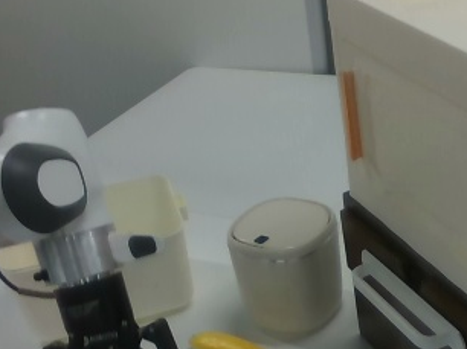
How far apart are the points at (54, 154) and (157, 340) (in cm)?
22.4
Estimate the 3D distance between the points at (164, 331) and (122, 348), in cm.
4.7
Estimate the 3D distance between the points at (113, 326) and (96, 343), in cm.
2.9
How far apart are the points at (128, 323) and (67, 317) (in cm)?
6.4
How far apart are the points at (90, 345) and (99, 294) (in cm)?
6.6
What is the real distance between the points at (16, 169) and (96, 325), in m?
0.195
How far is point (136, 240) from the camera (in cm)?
99.7
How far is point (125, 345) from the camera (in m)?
0.995
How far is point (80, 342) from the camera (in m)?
1.005
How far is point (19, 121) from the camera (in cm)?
92.9
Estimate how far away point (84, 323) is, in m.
0.971
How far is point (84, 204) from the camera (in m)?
0.957
